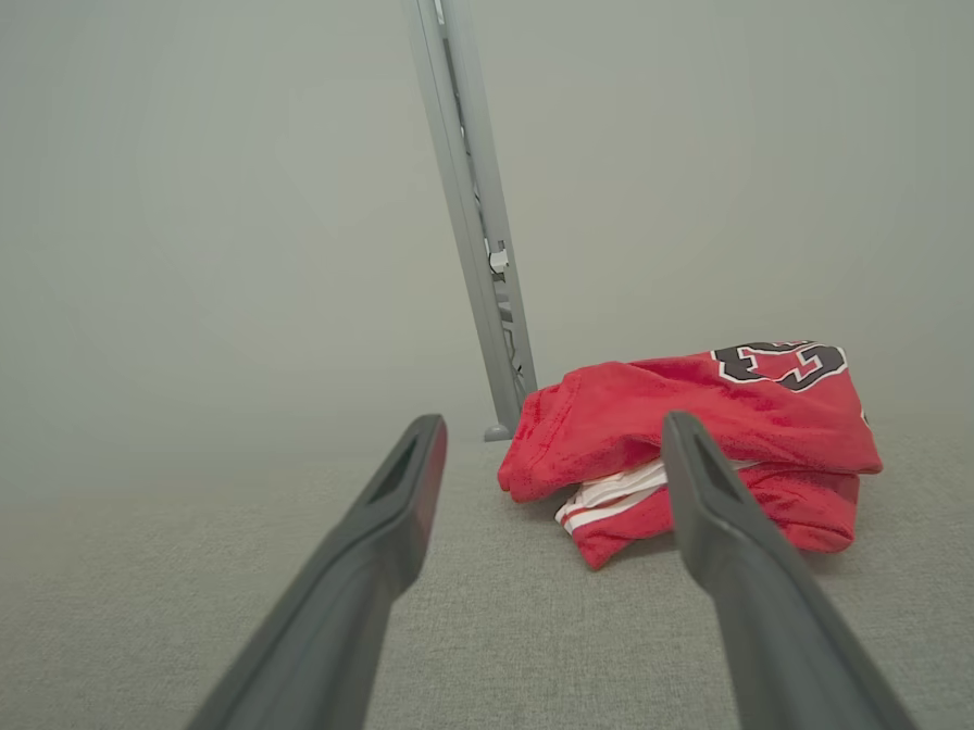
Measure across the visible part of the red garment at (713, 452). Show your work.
Actual size ≈ 21.7 cm
Opposite edges: (501, 468), (872, 441)
Apparent size = √((872 − 501)² + (468 − 441)²) = 372 px
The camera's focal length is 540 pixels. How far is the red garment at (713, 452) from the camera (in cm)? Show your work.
Distance = focal length × actual size / apparent size = 540 × 21.7 / 372 = 31.5 cm
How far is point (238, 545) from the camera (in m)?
0.384
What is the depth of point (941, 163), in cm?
64.9
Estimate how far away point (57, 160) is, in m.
0.680
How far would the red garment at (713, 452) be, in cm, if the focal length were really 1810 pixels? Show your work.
Distance = focal length × actual size / apparent size = 1810 × 21.7 / 372 = 105.6 cm
